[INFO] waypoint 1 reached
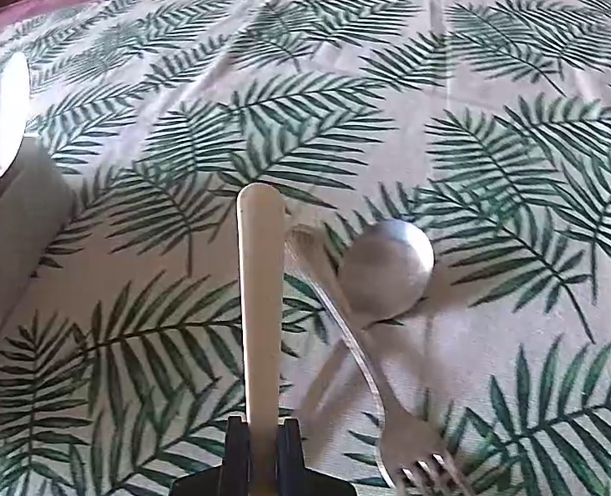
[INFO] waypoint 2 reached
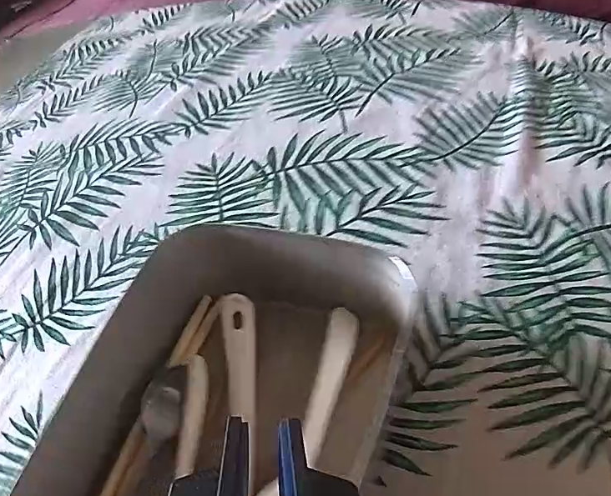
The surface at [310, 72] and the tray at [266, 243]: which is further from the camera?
surface at [310, 72]
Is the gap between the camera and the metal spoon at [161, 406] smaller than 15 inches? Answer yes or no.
Yes
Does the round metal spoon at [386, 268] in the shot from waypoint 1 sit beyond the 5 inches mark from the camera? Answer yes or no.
Yes
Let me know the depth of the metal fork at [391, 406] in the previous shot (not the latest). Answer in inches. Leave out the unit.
8.0
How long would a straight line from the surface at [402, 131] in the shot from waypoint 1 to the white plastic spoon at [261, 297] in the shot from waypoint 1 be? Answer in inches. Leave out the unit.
8.9
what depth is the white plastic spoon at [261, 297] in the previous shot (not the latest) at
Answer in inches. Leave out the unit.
5.3
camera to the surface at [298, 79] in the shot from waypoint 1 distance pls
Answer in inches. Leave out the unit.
15.4
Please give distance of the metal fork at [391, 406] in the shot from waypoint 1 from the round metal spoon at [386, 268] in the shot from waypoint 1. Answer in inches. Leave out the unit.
2.5
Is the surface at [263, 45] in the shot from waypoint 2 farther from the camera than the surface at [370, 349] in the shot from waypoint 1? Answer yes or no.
Yes
